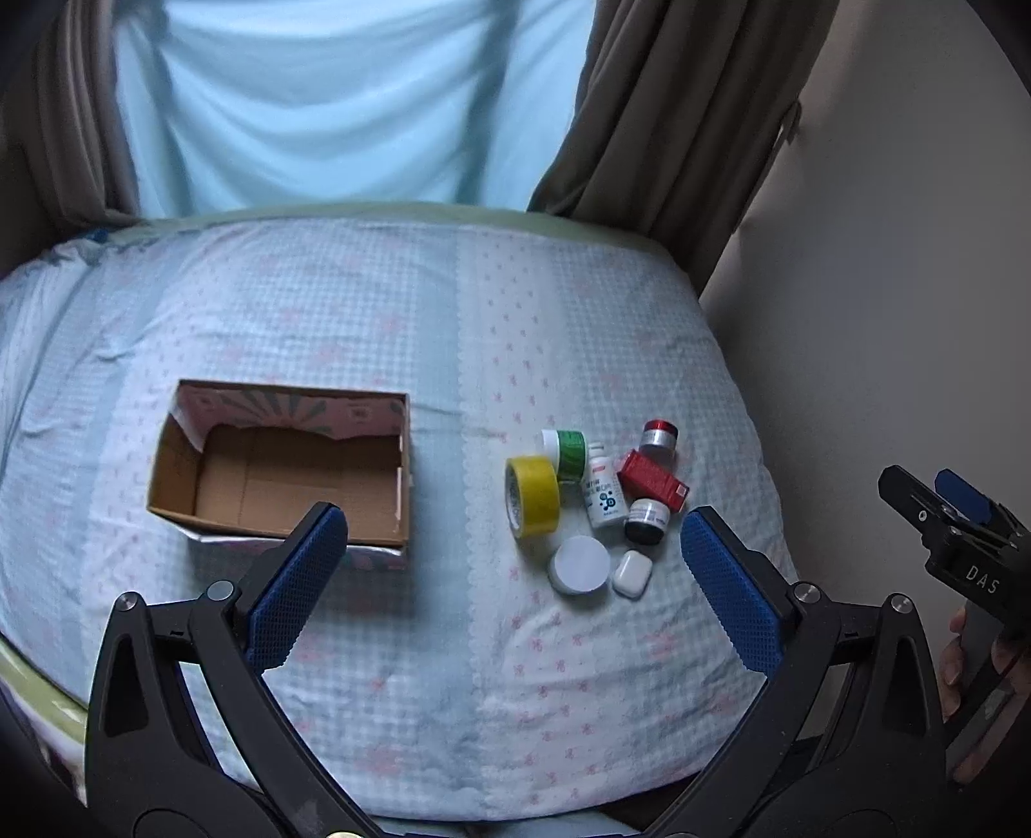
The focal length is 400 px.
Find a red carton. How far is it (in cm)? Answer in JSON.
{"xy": [642, 478], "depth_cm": 47.9}
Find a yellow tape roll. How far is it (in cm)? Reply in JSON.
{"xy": [531, 484], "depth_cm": 39.7}
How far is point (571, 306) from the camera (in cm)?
66.0
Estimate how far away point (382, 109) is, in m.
0.711
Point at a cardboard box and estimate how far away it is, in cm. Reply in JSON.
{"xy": [245, 457], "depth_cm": 41.3}
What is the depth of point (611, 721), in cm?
33.0
